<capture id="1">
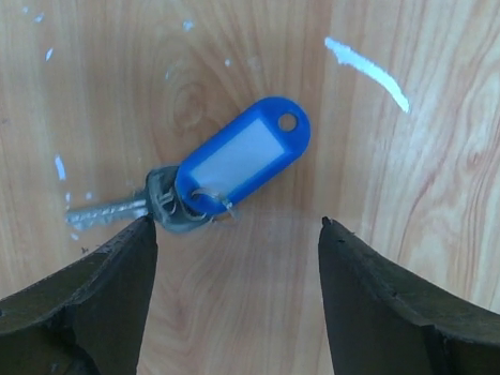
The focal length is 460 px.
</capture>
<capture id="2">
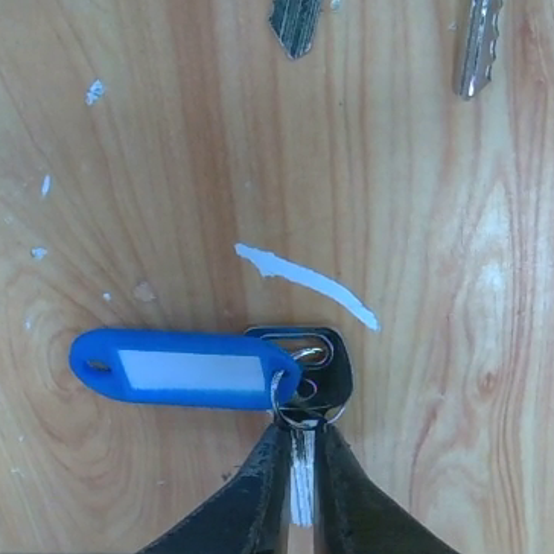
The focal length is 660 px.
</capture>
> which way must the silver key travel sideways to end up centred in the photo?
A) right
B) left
B
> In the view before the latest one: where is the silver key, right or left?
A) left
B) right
A
